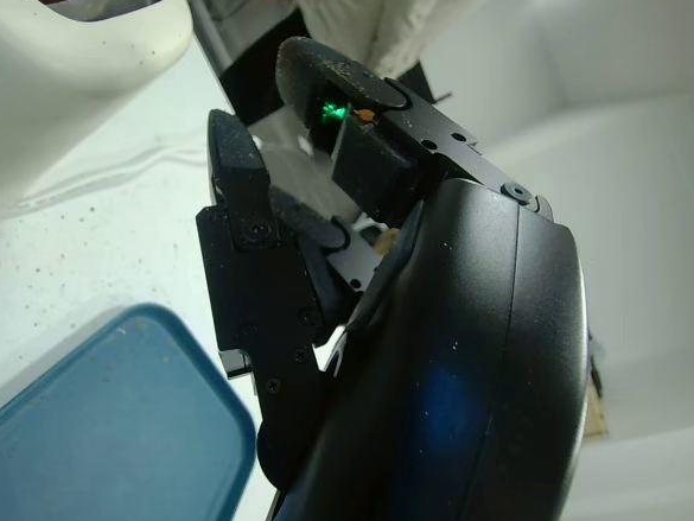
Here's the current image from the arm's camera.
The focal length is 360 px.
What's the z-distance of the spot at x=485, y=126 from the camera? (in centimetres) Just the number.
304.0
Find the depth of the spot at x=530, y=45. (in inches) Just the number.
109.4
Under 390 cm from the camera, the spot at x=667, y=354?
yes
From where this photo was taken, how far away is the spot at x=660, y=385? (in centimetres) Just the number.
276.3
